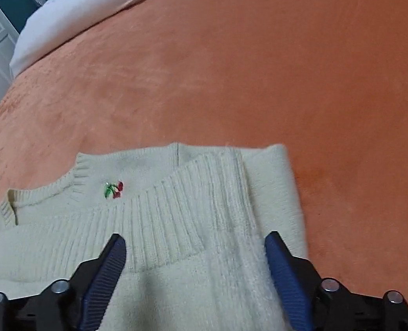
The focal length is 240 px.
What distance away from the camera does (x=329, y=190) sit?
0.154m

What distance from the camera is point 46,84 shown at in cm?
51.0

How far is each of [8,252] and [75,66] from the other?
1.522ft

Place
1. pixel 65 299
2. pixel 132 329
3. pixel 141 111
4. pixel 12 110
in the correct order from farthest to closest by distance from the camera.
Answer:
pixel 12 110 → pixel 141 111 → pixel 132 329 → pixel 65 299

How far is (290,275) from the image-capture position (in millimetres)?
83

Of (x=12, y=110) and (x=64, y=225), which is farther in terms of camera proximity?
(x=12, y=110)

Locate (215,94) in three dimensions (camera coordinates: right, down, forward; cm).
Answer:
(1.2, -7.5, 25.0)

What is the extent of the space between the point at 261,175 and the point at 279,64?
0.516ft

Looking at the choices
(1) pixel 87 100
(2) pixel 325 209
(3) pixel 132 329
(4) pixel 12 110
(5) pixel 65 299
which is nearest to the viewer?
(5) pixel 65 299

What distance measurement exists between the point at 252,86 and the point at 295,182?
12.5cm

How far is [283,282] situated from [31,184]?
32.8 cm

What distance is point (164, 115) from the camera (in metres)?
0.255

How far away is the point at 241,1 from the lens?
415 millimetres

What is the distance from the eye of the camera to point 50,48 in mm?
751

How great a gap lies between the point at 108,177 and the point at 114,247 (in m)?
0.116

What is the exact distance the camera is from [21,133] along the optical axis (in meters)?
0.387

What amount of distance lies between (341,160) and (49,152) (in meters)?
0.352

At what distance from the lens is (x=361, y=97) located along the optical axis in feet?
0.623

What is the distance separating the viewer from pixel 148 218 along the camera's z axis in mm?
163

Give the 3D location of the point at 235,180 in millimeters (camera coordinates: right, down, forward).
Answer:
(20, 10, 151)

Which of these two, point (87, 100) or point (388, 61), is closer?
point (388, 61)

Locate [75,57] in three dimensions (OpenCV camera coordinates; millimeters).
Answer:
(-337, -292, 539)

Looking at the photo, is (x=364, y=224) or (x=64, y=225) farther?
(x=64, y=225)
